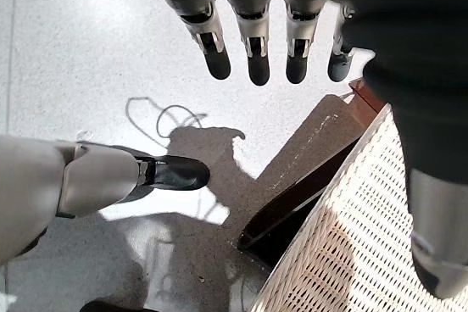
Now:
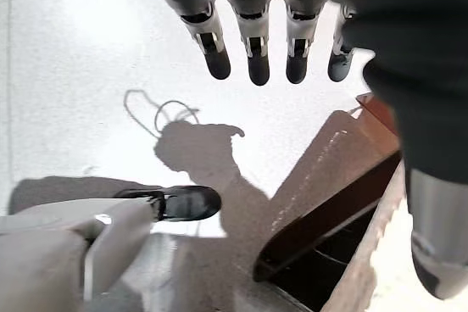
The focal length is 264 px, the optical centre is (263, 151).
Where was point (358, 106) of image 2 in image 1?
[350, 92]
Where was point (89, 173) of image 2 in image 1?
[82, 137]
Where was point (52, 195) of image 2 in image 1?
hidden
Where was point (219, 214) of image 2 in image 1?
[207, 186]
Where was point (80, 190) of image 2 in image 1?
hidden
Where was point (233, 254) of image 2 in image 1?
[219, 226]
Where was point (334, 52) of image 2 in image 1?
on the gripper
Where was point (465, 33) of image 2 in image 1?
on the gripper
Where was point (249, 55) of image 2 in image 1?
on the gripper
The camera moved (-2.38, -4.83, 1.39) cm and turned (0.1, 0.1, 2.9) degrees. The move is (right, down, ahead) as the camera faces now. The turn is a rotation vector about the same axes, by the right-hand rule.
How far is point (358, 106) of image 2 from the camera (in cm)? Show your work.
Same point in image 1: (350, 92)
Lens distortion: small
Corrected for the turn = (350, 92) rotated by (-0.1, -0.1, -2.9) degrees = (346, 88)
Disparity in y = 88 − 106 = -18 px
Pixels from centre = 88 − 151 = -63 px
Depth = (focal length × move down − pixels from centre × move ahead) ÷ disparity = (264 × (-4.83) − (-63) × 1.39) ÷ (-18) = (-1275.12 − (-87.57)) ÷ (-18) = -1187.55 ÷ (-18) = 66.0 cm
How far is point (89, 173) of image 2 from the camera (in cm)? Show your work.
Same point in image 1: (82, 137)
Lens distortion: small
Corrected for the turn = (82, 137) rotated by (-0.1, -0.1, -2.9) degrees = (81, 147)
Disparity in y = 147 − 173 = -26 px
Pixels from centre = 147 − 151 = -4 px
Depth = (focal length × move down − pixels from centre × move ahead) ÷ disparity = (264 × (-4.83) − (-4) × 1.39) ÷ (-26) = (-1275.12 − (-5.56)) ÷ (-26) = -1269.56 ÷ (-26) = 48.8 cm
